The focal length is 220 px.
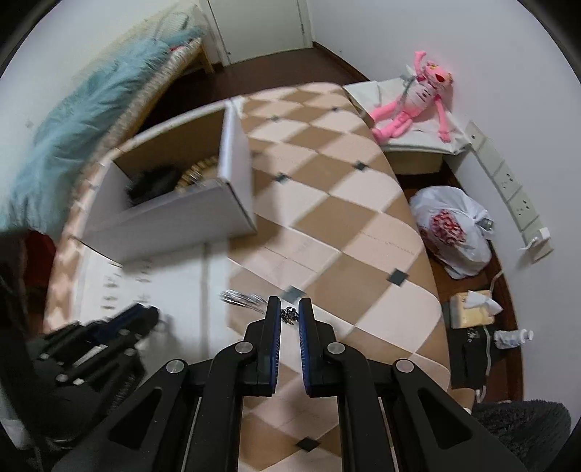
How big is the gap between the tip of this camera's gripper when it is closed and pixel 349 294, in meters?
0.054

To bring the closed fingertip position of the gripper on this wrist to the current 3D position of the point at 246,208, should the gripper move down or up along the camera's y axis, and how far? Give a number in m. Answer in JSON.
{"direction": "up", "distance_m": 0.068}

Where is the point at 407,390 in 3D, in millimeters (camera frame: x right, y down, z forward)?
(35, 42, 49)

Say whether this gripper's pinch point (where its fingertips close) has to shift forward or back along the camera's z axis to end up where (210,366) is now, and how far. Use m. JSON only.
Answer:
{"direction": "back", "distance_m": 0.066}

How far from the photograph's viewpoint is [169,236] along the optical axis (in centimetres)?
18.1

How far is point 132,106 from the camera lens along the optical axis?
551mm

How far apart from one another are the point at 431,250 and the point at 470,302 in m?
0.193

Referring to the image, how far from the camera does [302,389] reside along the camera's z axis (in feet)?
0.447

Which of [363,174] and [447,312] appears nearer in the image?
[363,174]

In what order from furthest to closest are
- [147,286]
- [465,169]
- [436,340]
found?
[465,169] → [147,286] → [436,340]

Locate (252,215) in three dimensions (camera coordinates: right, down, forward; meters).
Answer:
(-0.033, -0.028, 0.196)

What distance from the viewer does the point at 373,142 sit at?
0.227 metres

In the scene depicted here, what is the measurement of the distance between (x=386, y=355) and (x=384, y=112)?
74.6 centimetres

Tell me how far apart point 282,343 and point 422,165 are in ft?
2.343

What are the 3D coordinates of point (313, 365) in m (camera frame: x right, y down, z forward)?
(0.009, 0.042, 0.071)

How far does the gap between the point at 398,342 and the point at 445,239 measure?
452mm

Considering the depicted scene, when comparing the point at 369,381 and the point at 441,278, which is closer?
the point at 369,381

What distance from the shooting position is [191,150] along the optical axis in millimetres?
229

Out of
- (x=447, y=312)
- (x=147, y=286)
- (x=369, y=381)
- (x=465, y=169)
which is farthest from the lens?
(x=465, y=169)

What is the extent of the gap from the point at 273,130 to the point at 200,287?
20.9cm

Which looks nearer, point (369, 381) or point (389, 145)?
point (369, 381)

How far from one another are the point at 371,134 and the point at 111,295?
367mm

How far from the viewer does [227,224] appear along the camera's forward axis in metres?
0.180

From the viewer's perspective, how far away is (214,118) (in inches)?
7.87

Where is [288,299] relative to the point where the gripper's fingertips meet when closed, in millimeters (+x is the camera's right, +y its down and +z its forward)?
(-2, 4, 38)

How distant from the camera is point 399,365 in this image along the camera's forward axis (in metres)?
0.061

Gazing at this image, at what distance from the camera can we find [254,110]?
0.295 m
